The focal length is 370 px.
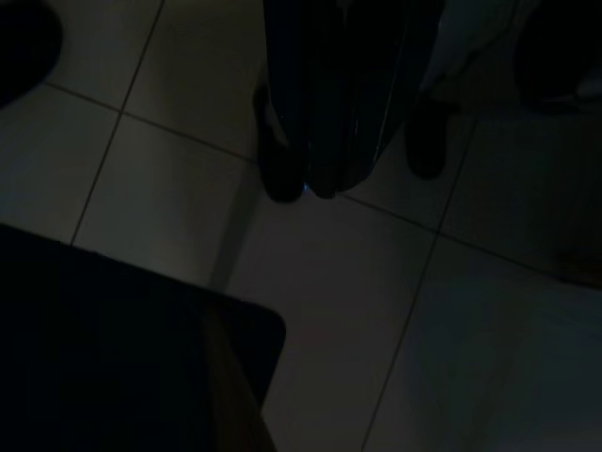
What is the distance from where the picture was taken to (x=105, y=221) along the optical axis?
2.028ft

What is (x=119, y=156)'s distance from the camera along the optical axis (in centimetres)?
61.5

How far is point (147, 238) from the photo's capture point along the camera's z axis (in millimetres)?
625

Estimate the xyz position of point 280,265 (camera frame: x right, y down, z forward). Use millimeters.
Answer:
(-39, 54, 651)

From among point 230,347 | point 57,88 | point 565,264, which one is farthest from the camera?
point 565,264

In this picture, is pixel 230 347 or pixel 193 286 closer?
pixel 230 347

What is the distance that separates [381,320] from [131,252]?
45.3 centimetres

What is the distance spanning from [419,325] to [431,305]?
0.043 metres

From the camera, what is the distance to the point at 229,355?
0.467 metres

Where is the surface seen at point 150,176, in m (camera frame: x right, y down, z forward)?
(-0.254, -0.096, 0.620)

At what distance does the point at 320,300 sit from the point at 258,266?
0.126 metres

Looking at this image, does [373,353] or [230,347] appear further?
[373,353]

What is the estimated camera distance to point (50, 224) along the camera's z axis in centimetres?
61.2

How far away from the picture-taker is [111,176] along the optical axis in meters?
0.615

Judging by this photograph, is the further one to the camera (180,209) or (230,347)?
(180,209)

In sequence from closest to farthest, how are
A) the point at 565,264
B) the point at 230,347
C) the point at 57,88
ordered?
the point at 230,347 < the point at 57,88 < the point at 565,264

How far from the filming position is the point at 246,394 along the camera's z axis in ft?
1.267

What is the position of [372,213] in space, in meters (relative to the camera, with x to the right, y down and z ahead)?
(0.124, -0.037, 0.664)

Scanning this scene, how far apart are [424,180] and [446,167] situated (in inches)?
1.89

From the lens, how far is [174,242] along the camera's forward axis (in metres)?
0.629

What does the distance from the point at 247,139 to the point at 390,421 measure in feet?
1.887

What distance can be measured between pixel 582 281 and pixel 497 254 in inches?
5.98

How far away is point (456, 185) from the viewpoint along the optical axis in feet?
2.233
